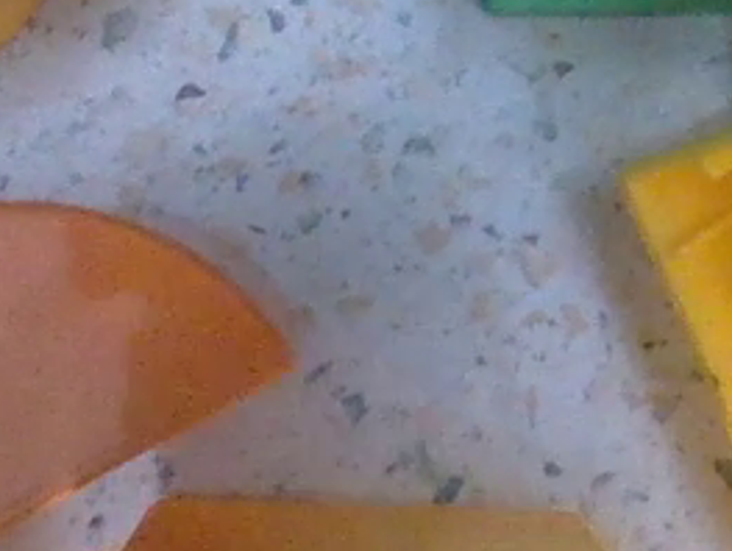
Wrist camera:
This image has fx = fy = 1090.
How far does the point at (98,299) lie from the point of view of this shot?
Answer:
About 6.4 centimeters
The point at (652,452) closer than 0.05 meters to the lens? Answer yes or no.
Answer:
No
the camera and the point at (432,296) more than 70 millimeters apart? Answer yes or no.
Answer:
Yes
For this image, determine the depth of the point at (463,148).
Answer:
About 9.7 centimeters
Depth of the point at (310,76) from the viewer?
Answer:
About 9.6 centimeters
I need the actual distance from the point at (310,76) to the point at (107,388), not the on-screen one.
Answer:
About 4.1 centimeters
